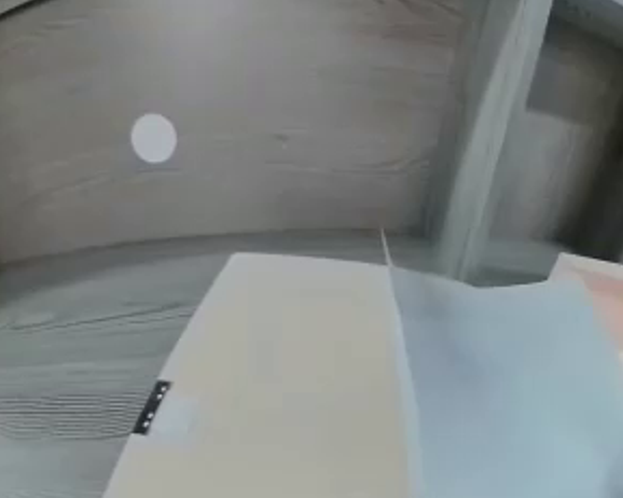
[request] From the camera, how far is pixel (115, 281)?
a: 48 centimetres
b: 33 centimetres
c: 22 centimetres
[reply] b: 33 centimetres
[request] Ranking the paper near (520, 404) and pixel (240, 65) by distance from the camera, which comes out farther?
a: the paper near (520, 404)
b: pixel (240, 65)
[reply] b: pixel (240, 65)
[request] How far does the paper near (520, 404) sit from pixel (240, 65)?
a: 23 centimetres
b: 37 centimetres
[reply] b: 37 centimetres
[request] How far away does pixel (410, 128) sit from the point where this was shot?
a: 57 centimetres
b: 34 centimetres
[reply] b: 34 centimetres
